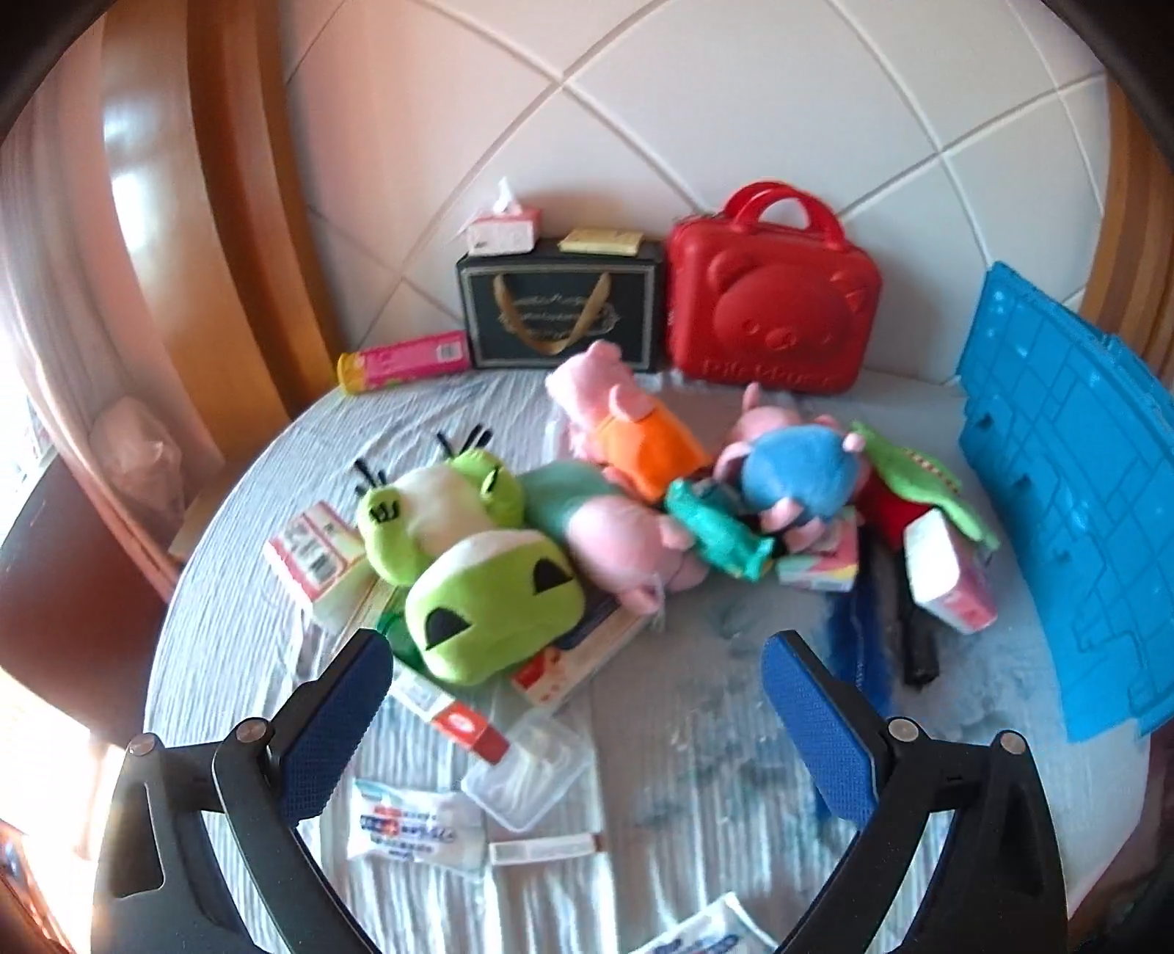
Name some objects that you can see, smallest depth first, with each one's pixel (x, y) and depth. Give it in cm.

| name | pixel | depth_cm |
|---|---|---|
| white wet wipe packet | [447, 830] | 24.9 |
| white red box | [453, 718] | 27.0 |
| white red box | [946, 570] | 30.3 |
| green frog plush toy | [487, 592] | 30.3 |
| clear plastic container | [544, 757] | 30.8 |
| teal dinosaur toy | [723, 542] | 32.5 |
| pink pig plush toy | [636, 553] | 32.7 |
| white red box | [546, 680] | 33.0 |
| pink pig plush toy | [797, 474] | 33.6 |
| white red box | [831, 563] | 36.2 |
| white red box | [320, 558] | 37.6 |
| pink pig plush toy | [640, 447] | 40.3 |
| red bear suitcase | [750, 299] | 49.7 |
| white red box | [513, 231] | 51.2 |
| black gift box | [544, 306] | 58.7 |

